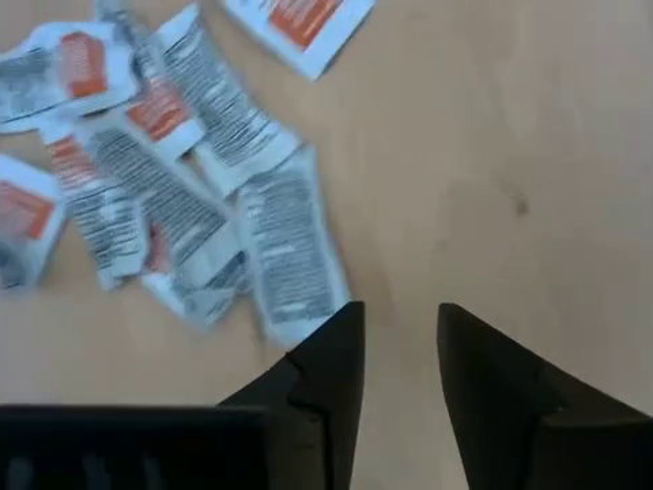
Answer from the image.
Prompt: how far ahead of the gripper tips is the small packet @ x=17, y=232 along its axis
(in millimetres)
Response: About 47 millimetres.

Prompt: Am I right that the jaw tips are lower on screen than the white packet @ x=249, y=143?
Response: Yes.

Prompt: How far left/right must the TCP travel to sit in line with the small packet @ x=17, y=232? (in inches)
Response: Left by 5 inches.

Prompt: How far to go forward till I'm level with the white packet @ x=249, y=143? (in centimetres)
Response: About 5 centimetres.

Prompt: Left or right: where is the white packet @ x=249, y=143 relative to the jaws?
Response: Left.

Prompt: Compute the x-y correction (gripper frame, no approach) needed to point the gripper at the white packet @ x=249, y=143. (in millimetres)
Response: Left by 45 millimetres, up by 39 millimetres.

